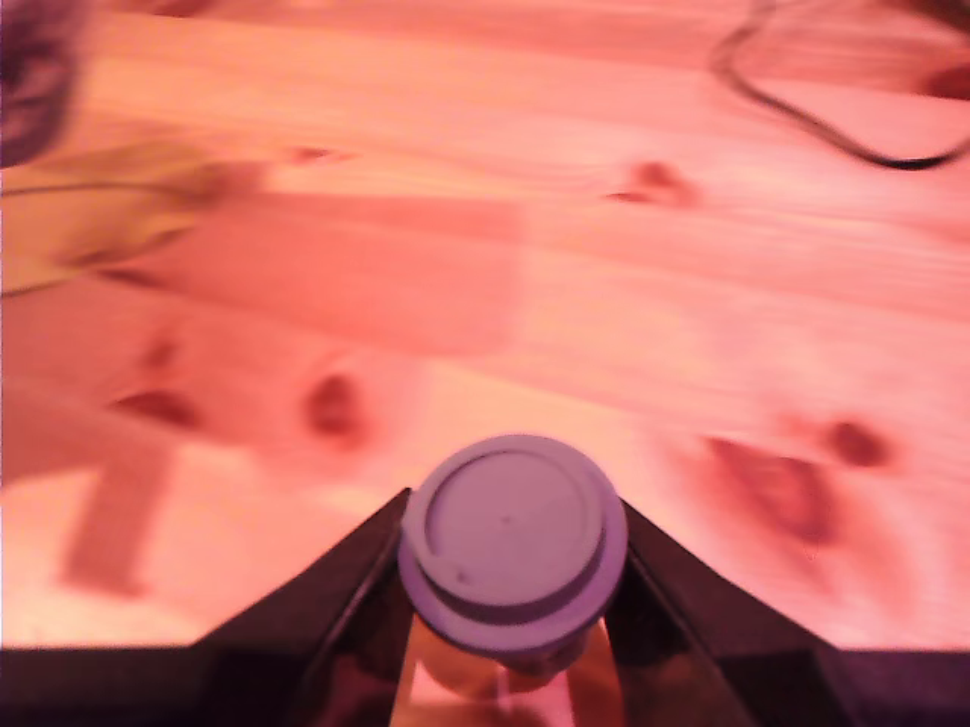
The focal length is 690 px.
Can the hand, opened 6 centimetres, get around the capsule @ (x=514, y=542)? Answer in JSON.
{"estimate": true}
